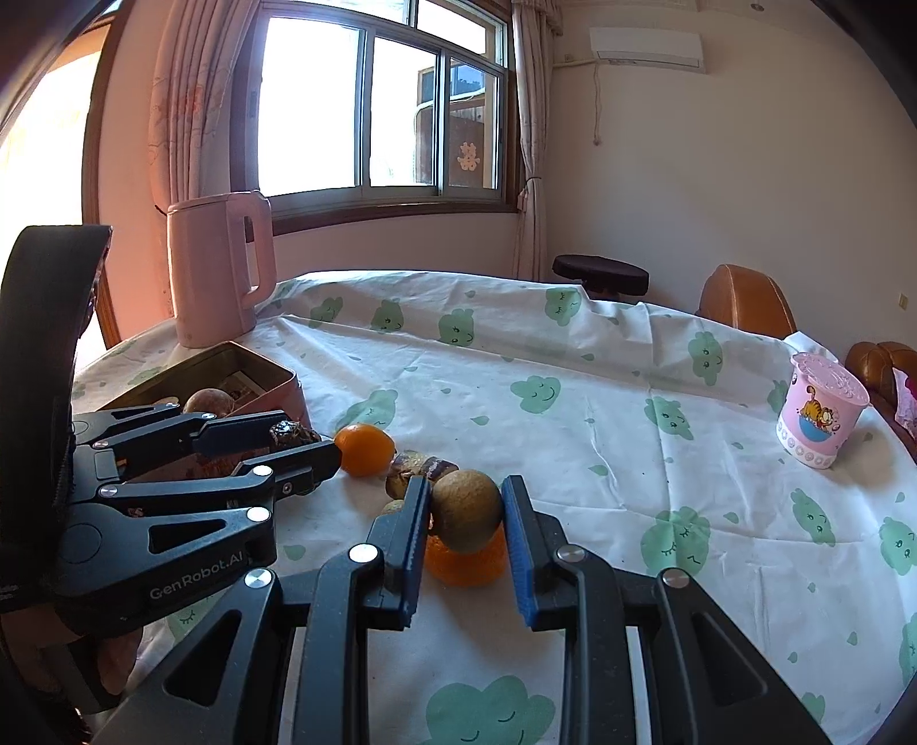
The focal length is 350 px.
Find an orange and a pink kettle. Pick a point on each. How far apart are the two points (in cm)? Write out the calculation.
Orange: pixel (367, 451), depth ≈ 21.3 cm
Pink kettle: pixel (215, 298), depth ≈ 38.8 cm
Difference across the image ≈ 33.1 cm
Depth difference = 38.8 − 21.3 = 17.5 cm
Distance = √(difference across the image² + depth difference²) = √(33.1² + 17.5²) = 37.4 cm
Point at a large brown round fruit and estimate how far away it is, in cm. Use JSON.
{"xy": [466, 508], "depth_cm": 10.8}
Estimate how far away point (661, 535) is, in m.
0.17
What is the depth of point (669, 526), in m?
0.18
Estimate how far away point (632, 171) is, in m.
1.79
